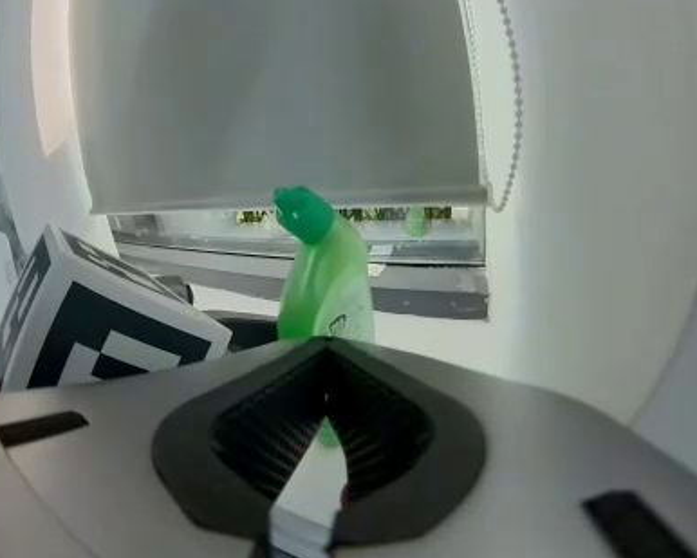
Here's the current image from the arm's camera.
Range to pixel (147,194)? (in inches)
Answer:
13.8
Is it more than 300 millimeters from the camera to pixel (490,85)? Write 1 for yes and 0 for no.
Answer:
0
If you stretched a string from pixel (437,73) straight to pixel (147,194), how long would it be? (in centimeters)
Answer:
43.5
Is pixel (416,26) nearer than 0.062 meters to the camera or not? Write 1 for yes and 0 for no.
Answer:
0
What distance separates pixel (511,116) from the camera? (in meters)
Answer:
0.129
